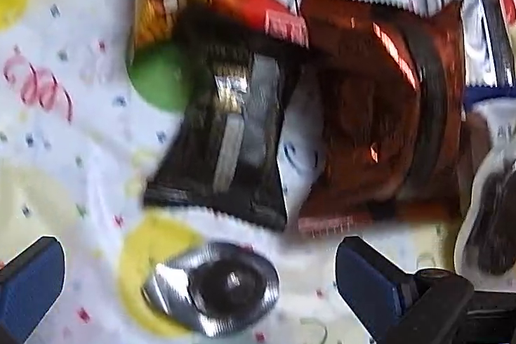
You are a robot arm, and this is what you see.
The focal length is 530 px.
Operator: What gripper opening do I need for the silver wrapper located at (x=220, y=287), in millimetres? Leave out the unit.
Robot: 45
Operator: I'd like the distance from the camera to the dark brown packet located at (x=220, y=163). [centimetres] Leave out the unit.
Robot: 20.0
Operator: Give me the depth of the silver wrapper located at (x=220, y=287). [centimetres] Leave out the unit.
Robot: 19.7
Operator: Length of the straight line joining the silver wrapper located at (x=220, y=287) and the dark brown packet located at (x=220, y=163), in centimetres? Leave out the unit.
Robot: 4.9
